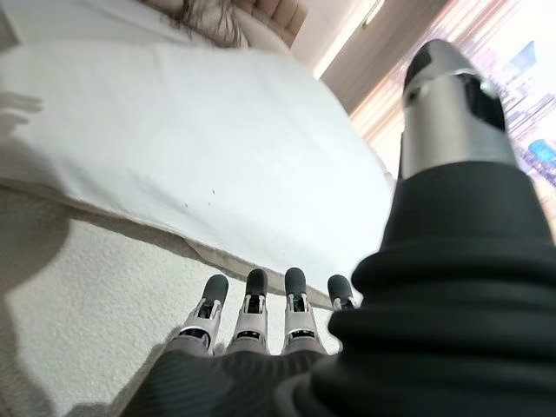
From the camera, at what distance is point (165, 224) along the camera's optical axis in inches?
12.62

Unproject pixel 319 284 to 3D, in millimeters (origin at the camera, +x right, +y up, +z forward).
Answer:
(62, -105, 374)

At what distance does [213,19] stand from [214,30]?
0.136ft

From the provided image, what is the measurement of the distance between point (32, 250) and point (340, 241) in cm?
41.8

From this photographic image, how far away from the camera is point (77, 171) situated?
0.316 metres

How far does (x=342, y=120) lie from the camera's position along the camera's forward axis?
2.772 feet

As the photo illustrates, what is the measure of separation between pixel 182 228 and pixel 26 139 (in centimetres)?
21.2

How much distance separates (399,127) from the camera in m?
2.788

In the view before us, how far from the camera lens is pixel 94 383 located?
0.823 ft

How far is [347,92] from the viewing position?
9.258 feet

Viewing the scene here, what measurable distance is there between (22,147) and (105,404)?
11.74 inches

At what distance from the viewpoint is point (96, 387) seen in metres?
0.250

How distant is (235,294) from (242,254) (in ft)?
0.164

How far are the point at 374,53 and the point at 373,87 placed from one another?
0.296 meters

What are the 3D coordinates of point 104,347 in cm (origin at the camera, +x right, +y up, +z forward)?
(-17.0, -13.7, 26.6)

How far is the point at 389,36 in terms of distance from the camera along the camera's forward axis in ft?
8.033

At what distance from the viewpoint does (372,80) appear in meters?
2.677

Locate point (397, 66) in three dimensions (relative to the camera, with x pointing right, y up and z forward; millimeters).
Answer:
(1151, 1353, 2546)
